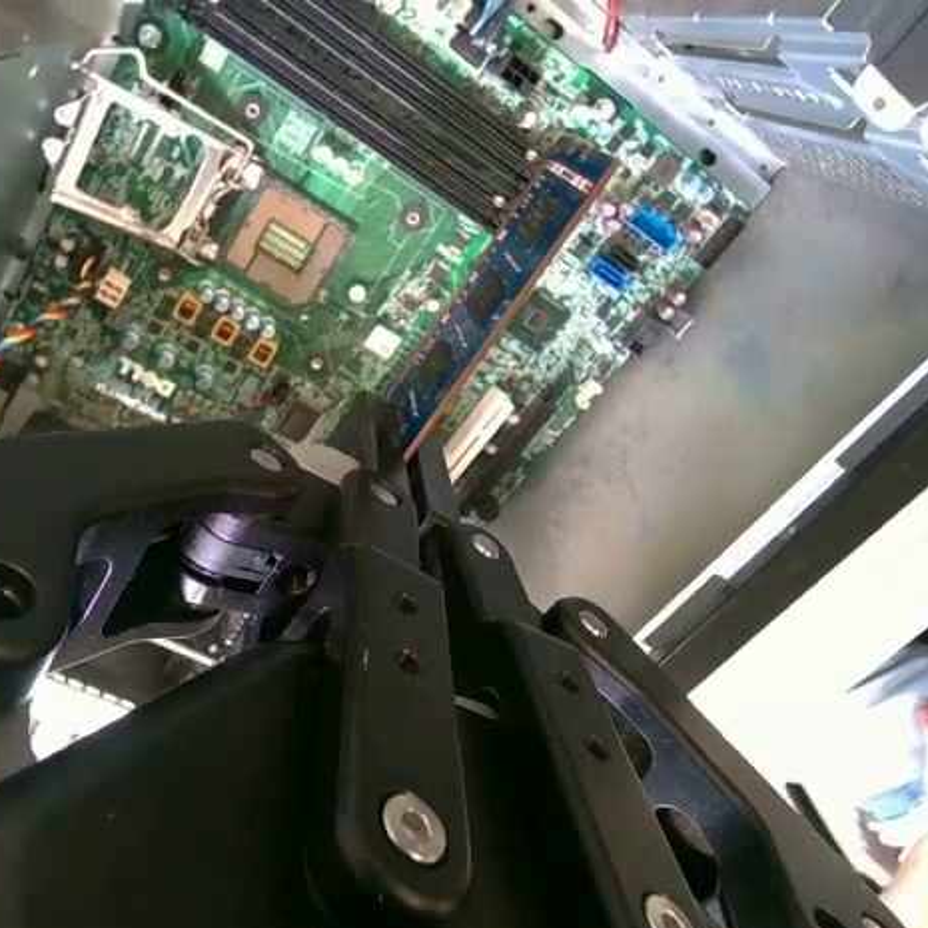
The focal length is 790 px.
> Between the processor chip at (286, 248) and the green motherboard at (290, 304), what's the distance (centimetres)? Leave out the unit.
2.3
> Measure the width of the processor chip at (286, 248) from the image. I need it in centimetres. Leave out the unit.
4.0
